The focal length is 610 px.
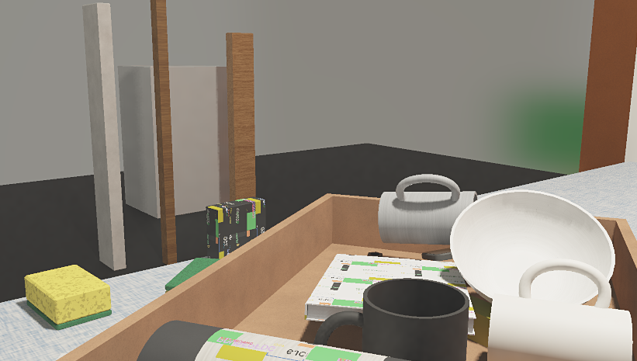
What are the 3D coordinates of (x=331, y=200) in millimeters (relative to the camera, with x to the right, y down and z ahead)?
(19, 29, 885)

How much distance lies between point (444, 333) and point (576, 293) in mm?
257

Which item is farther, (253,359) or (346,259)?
(346,259)

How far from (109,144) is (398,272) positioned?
228.0 cm

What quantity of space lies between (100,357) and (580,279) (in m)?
0.460

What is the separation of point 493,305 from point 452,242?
11.9 centimetres

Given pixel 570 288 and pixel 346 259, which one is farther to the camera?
pixel 346 259

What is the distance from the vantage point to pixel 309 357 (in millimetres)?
377

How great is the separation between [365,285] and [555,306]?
175 millimetres

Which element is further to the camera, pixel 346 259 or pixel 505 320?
pixel 346 259

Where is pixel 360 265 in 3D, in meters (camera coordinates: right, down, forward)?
(0.047, 0.094, 0.677)

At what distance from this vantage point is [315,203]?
844 mm

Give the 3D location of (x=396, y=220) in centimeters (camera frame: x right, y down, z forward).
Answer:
(9.5, 5.0, 74.7)

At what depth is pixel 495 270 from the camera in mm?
650

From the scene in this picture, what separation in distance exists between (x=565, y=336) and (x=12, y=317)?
0.547 metres

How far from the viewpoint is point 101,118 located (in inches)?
105.29

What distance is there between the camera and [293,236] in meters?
0.754

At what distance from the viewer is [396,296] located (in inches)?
18.92

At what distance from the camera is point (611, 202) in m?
1.185

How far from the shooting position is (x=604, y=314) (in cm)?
48.9

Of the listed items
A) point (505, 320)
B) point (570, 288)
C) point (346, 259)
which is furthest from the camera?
point (346, 259)

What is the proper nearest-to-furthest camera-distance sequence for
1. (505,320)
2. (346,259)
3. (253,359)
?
1. (253,359)
2. (505,320)
3. (346,259)

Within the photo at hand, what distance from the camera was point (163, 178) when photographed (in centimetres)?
277.9
